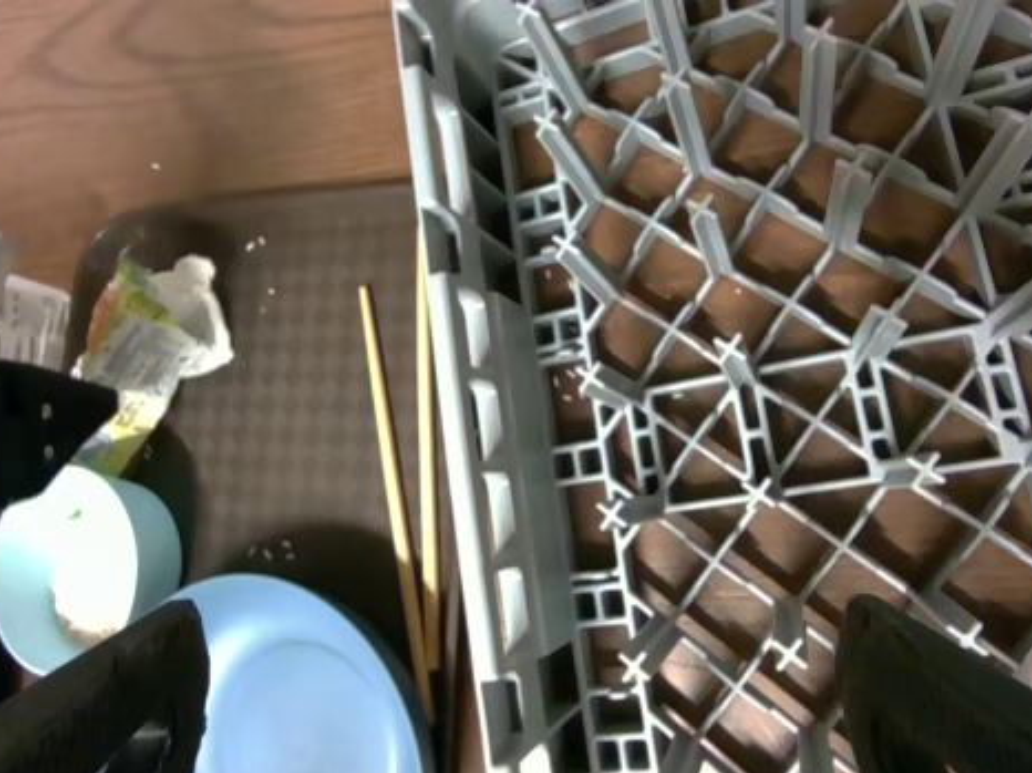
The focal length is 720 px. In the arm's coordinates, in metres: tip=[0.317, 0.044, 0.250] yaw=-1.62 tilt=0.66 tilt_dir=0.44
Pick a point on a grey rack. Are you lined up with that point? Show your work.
Grey rack: pixel (561, 147)
Going straight down, the gripper lands at: (716, 550)
Error right in the image ≈ -0.052 m
Error up in the image ≈ 0.169 m
Image right, in the arm's axes = (cos(yaw), sin(yaw)) = (cos(-1.62), sin(-1.62)) = (-0.049, -0.999)
Image up, in the arm's axes = (-sin(yaw), cos(yaw)) = (0.999, -0.049)
Move = error right · image right + error up · image up = -0.052 · (-0.049, -0.999) + 0.169 · (0.999, -0.049) = (0.171, 0.044) m
Goal = tip + move = (0.317, 0.044) + (0.171, 0.044) = (0.488, 0.088) m
Length of the move = √(0.171² + 0.044²) = 0.177 m
Lined up (within 0.02 m)? 0.177 ≥ 0.02, so no
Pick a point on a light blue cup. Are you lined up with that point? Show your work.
Light blue cup: pixel (94, 499)
Going straight down, the gripper lands at: (716, 550)
Error right in the image ≈ -0.358 m
Error up in the image ≈ 0.018 m
Image right, in the arm's axes = (cos(yaw), sin(yaw)) = (cos(-1.62), sin(-1.62)) = (-0.049, -0.999)
Image up, in the arm's axes = (-sin(yaw), cos(yaw)) = (0.999, -0.049)
Move = error right · image right + error up · image up = -0.358 · (-0.049, -0.999) + 0.018 · (0.999, -0.049) = (0.036, 0.357) m
Goal = tip + move = (0.317, 0.044) + (0.036, 0.357) = (0.353, 0.401) m
Length of the move = √(0.036² + 0.357²) = 0.359 m
Lined up (within 0.02 m)? 0.359 ≥ 0.02, so no
